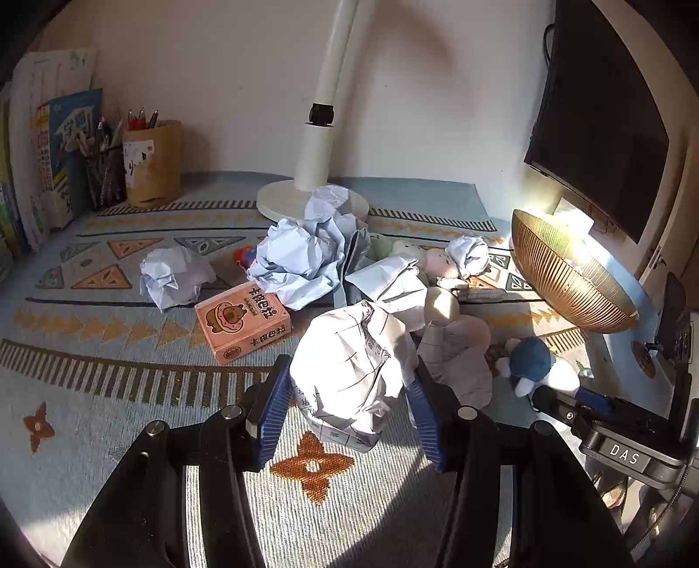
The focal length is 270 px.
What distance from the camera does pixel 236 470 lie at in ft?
0.174

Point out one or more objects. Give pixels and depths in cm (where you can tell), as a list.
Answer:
- patterned mat [109, 393]
- dark monitor [599, 127]
- pink card box [243, 326]: 16.0 cm
- bowl [568, 280]: 22.1 cm

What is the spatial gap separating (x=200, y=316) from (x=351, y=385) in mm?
122

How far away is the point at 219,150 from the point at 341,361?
433 millimetres

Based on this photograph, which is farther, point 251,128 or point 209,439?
point 251,128

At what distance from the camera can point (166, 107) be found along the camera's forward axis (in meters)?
0.287

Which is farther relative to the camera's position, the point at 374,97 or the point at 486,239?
the point at 486,239

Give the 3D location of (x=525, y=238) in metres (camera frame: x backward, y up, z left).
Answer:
(-0.278, 0.066, -0.224)

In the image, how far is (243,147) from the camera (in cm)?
37.6

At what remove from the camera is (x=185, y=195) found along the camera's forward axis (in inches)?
13.66

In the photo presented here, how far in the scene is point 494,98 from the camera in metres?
0.367

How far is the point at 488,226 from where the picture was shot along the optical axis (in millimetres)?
459

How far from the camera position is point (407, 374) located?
99 mm

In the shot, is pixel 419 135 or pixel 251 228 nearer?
pixel 251 228

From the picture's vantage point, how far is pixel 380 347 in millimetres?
100

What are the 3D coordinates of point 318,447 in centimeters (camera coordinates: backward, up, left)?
(-13.2, -8.7, 1.6)

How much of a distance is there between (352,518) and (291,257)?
15.3 cm

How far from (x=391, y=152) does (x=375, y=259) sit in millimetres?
284
